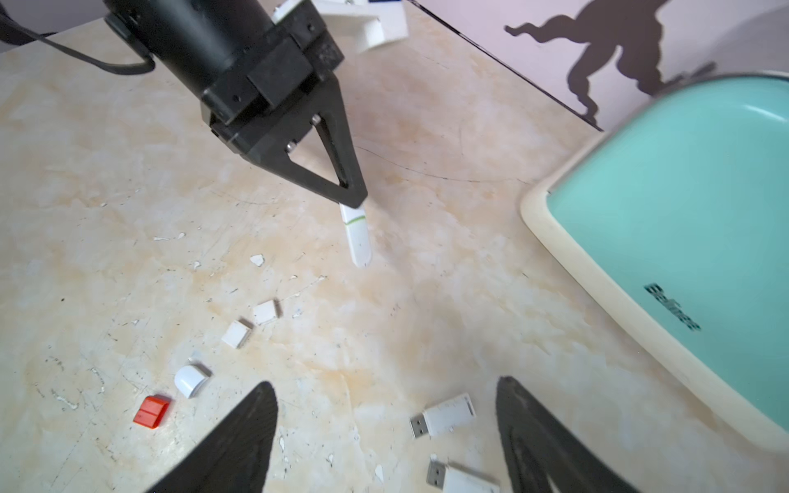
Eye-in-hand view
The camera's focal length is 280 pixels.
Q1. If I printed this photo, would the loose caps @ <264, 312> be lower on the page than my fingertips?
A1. no

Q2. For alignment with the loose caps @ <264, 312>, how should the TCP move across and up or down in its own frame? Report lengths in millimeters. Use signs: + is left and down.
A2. +109, +77

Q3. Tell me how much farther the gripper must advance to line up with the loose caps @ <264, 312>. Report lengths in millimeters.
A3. 130

